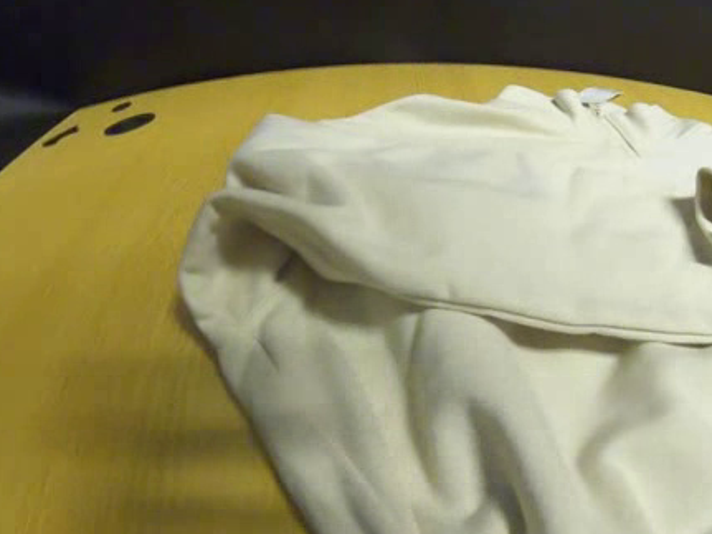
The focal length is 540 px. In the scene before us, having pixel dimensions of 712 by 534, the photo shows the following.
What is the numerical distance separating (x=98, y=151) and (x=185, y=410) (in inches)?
14.91

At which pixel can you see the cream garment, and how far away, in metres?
(597,374), 0.180 metres

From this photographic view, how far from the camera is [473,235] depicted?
0.764ft

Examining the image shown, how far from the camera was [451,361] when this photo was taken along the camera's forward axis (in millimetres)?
178

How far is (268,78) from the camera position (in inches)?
22.24

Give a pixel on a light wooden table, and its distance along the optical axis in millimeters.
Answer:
(33, 488), 175 millimeters

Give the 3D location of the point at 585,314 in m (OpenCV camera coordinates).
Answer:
(0.090, 0.019, 0.194)

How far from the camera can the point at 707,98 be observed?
534 millimetres

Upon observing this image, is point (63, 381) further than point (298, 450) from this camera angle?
Yes

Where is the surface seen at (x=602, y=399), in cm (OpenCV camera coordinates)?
(8.9, 5.2, 17.0)

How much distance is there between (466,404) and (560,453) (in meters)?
0.036

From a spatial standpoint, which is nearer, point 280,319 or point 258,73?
point 280,319

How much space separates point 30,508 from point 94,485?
0.036 m

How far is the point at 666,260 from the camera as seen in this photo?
225mm

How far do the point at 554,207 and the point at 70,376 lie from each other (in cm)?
25.9

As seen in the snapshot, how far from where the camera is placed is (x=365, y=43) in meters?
0.553

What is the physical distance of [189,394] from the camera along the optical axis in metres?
0.205

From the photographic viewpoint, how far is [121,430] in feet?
0.633

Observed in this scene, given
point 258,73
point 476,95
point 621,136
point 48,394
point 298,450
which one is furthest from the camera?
point 258,73
